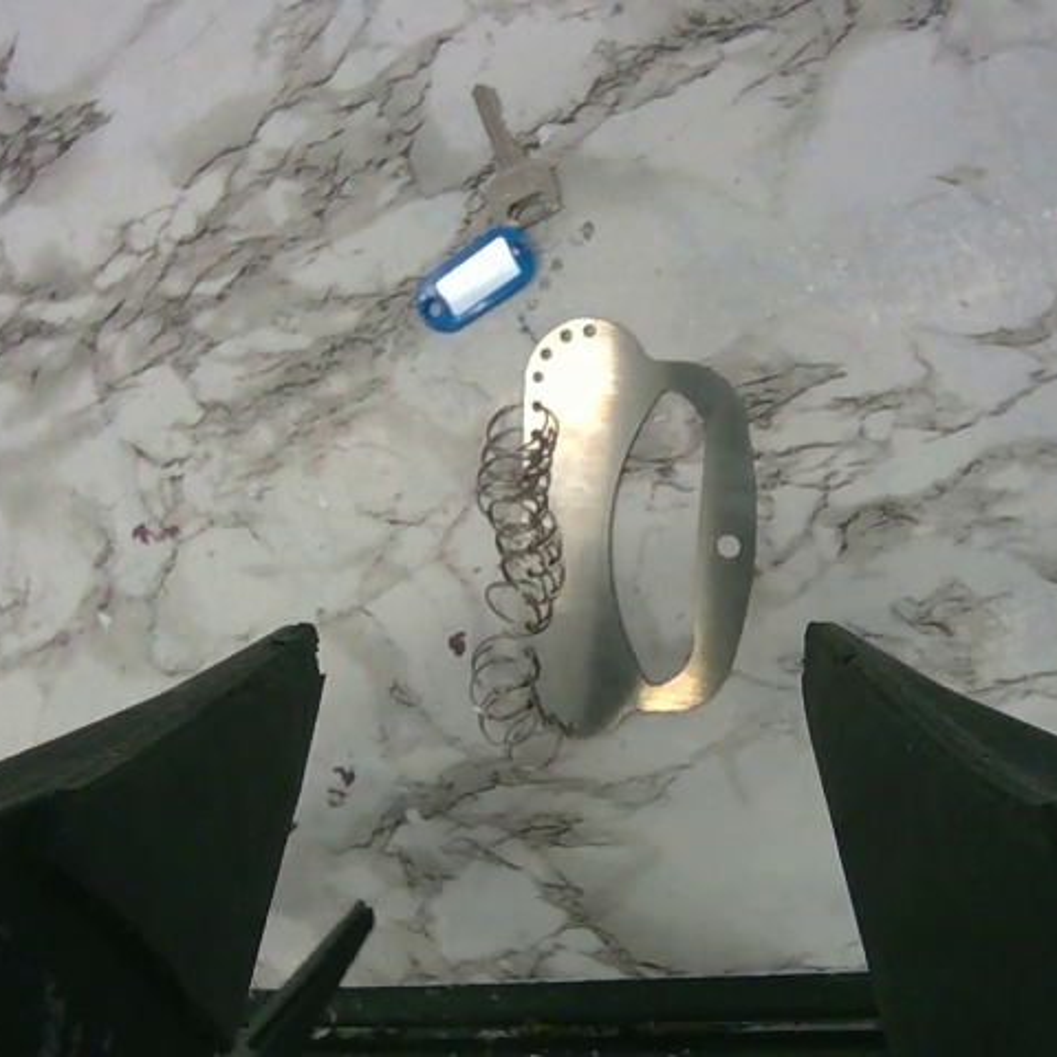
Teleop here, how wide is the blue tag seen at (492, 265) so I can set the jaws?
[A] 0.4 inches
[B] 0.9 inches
B

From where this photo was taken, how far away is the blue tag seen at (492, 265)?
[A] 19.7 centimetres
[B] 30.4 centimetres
B

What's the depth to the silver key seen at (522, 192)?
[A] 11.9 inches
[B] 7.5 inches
A

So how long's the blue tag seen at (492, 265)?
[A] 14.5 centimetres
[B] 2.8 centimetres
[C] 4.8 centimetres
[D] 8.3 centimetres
C

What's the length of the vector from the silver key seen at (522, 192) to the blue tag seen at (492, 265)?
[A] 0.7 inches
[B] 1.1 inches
B

